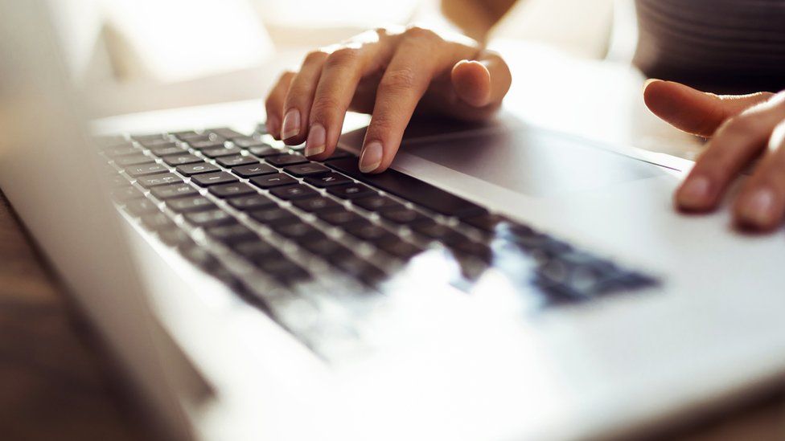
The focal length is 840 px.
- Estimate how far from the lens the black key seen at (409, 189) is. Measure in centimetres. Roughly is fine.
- 38 cm.
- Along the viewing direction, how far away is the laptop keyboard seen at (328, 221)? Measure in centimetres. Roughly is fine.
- 34 cm.
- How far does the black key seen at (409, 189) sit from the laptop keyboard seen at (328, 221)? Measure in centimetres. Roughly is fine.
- 6 cm.
